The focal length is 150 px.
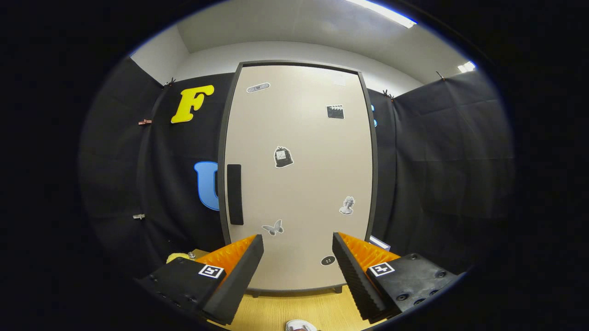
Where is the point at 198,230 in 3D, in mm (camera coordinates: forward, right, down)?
(689, -593, 403)

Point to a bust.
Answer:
(348, 206)

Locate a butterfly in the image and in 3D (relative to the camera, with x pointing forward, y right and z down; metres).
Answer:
[271,229], at (0.302, -0.058, 0.145)

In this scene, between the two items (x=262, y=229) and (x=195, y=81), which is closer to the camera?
(x=262, y=229)

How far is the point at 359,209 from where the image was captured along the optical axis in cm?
32.9

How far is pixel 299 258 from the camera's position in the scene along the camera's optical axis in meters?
0.310

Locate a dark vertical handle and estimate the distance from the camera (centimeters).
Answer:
[234, 194], 28.6 centimeters

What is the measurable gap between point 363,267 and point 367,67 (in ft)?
5.065

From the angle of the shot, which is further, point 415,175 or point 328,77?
point 415,175

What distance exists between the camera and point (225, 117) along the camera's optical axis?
0.958 feet

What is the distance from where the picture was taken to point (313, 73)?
0.314 metres

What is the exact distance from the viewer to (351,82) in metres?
0.325

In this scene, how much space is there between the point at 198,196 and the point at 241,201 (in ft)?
1.987

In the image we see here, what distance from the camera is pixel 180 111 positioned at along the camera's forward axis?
0.685m

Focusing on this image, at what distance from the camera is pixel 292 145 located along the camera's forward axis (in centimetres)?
30.9

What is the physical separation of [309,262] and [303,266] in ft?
0.079

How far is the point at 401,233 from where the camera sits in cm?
81.1

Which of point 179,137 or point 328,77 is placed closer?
point 328,77

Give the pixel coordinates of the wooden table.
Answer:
[294, 310]

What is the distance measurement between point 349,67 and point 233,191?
48.7 centimetres

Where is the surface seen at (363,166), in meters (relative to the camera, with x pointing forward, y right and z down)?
(0.329, 0.153, -0.014)
